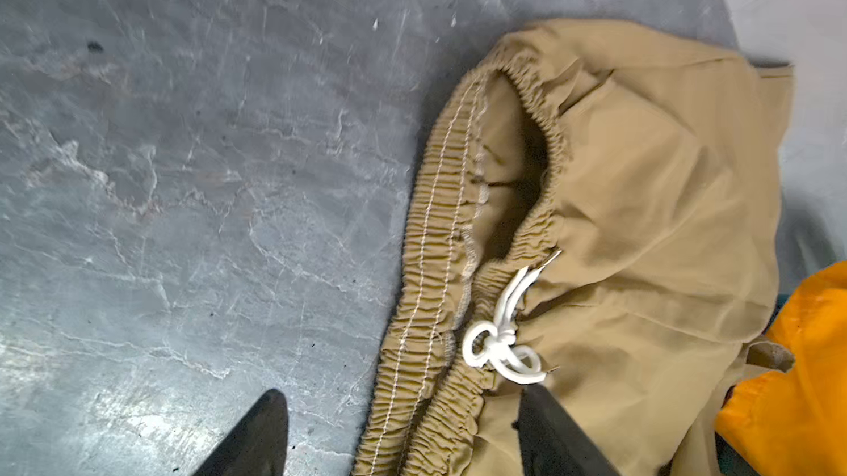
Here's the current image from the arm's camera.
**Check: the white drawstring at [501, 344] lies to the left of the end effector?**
No.

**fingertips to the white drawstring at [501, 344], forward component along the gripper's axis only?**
Approx. 10.9cm.

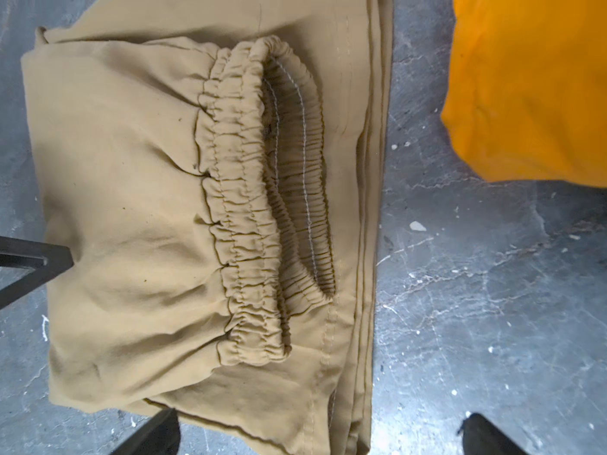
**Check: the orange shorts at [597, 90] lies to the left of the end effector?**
No.

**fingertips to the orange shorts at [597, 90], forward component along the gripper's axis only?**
Approx. 4.0cm.

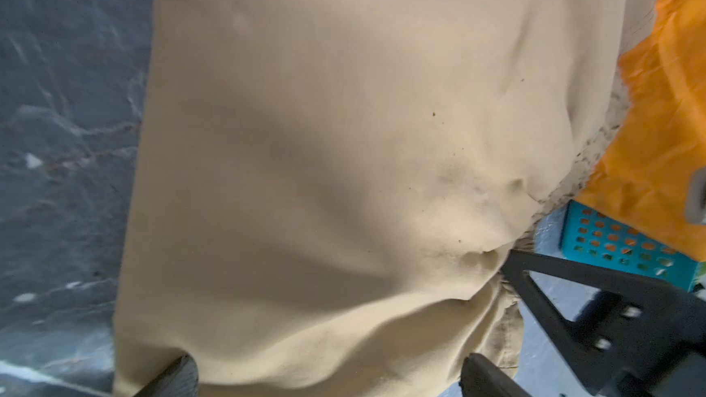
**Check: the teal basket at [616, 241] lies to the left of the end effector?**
No.

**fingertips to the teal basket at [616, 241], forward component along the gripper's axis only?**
Approx. 17.7cm.

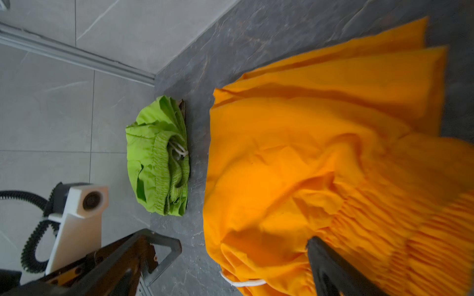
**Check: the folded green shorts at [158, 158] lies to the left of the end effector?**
Yes.

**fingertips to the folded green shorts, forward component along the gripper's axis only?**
Approx. 27.9cm.

